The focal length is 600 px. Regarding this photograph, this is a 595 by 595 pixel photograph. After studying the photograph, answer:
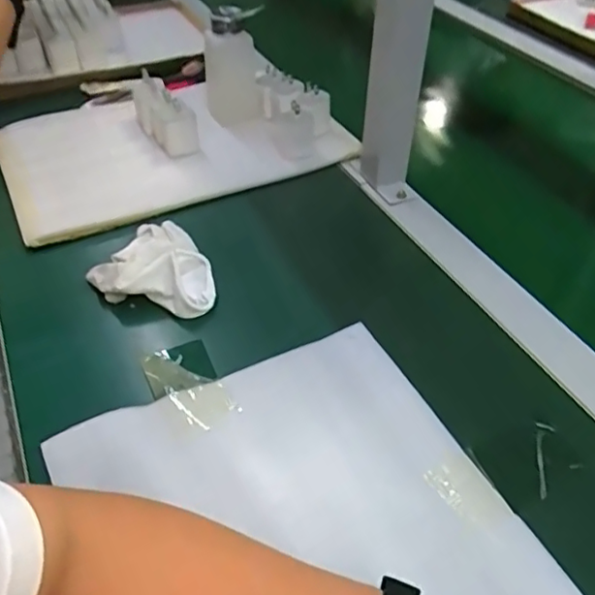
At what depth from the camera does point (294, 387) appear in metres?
0.47

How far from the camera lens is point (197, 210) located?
0.65 m

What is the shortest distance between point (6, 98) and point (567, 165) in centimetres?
94.9

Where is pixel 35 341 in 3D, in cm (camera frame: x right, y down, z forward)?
(-23.1, 3.9, 52.8)

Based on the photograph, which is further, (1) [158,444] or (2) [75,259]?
(2) [75,259]

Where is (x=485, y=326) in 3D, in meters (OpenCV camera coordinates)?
(0.195, 0.030, 0.623)

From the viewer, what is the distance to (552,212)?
1.13 metres

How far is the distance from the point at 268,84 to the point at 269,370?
43.2cm

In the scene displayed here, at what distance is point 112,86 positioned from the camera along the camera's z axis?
857 millimetres

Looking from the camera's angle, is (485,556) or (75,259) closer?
(485,556)

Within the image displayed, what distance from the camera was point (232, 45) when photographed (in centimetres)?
74.4

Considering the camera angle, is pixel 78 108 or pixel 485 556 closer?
pixel 485 556

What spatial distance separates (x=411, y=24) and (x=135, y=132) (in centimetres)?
36.2

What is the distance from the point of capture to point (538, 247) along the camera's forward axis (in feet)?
3.73

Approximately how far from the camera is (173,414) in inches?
17.61

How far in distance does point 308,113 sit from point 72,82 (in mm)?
360

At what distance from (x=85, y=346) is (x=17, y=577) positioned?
25.9 cm

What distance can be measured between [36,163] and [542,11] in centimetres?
91.4

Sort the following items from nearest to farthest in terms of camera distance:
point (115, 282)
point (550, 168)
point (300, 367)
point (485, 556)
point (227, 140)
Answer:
point (485, 556), point (300, 367), point (115, 282), point (227, 140), point (550, 168)

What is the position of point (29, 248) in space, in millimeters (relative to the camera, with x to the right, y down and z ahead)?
(-268, -49, 599)

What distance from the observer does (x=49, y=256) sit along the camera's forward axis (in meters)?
0.60

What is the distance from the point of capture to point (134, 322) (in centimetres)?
55.6

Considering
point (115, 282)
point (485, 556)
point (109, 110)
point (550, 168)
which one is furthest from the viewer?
point (550, 168)
